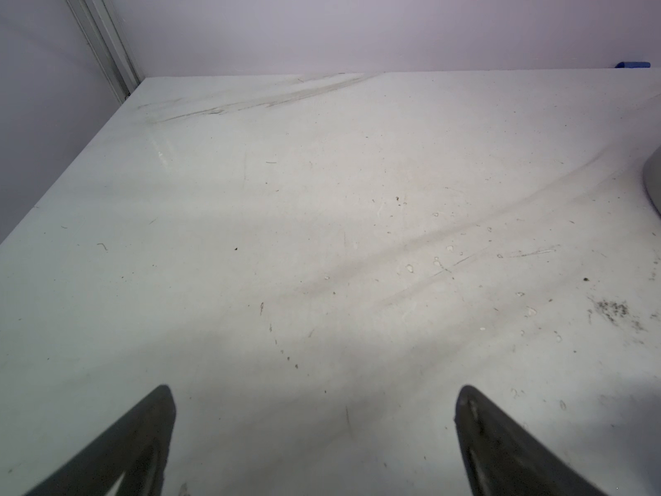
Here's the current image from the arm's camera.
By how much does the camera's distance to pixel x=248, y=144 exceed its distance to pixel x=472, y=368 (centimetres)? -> Something like 11.8 centimeters.
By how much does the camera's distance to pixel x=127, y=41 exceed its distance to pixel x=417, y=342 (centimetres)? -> Something like 20.0 centimeters.
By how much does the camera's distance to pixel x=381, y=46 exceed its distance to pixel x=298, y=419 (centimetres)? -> Something like 23.4 centimeters.
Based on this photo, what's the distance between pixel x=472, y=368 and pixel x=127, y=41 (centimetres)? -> approx 51.2 centimeters
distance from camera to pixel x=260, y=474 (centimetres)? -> Depth: 12.2 centimeters.
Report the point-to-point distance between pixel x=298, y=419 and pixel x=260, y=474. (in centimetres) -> Just about 2.5 centimeters.
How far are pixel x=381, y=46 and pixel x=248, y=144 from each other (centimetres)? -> About 23.6 centimeters, straight-line.
